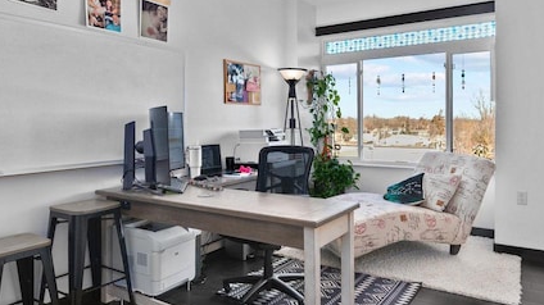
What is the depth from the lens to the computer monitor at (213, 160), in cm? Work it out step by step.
Opposite edges: (211, 143), (211, 176)
True size across the view ≈ 29.1 cm
Apparent size = 176 - 143 = 33 px
Focal length ≈ 430 px
Distance = focal length × true size / apparent size = 430 × 29.1 / 33 = 379.2 cm
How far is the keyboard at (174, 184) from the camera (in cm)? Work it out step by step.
Opposite edges: (156, 183), (188, 186)
True size across the view ≈ 20.0 cm
Apparent size = √((188 - 156)² + (186 - 183)²) = 32 px
Distance = focal length × true size / apparent size = 430 × 20.0 / 32 = 268.8 cm
